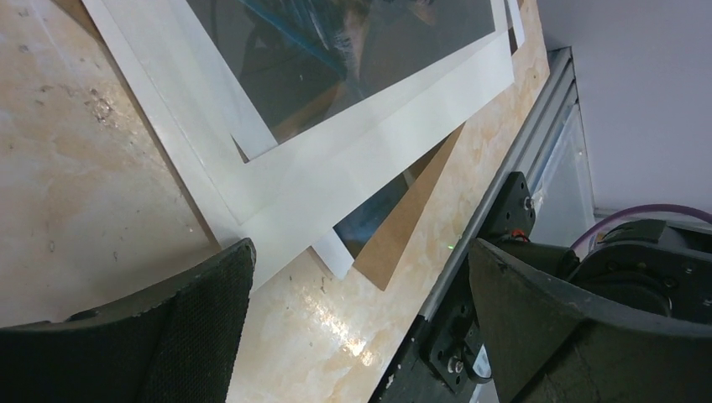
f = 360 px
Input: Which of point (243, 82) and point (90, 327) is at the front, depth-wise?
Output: point (90, 327)
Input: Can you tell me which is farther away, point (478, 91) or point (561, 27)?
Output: point (561, 27)
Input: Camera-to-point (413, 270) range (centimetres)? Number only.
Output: 24.8
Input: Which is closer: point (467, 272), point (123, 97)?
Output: point (123, 97)
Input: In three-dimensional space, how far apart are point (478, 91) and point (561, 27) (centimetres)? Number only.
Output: 24.0
